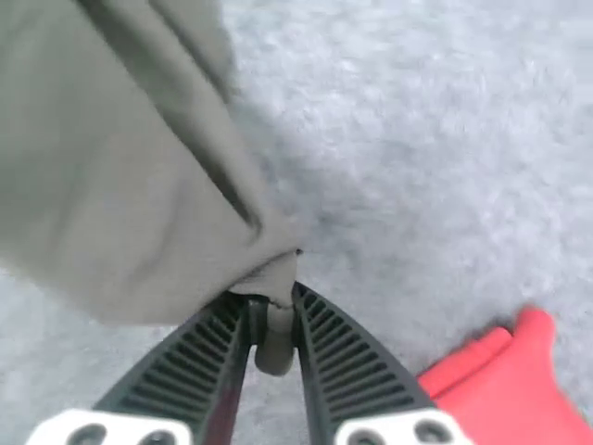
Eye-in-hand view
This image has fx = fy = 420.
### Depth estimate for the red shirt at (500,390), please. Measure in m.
0.257 metres.

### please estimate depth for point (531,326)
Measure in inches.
10.7 inches.

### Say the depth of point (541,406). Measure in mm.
274 millimetres.

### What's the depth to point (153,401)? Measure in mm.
80 millimetres.

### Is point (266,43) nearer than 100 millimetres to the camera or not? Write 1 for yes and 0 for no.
0

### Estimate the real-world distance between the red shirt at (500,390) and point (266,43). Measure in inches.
9.8 inches.

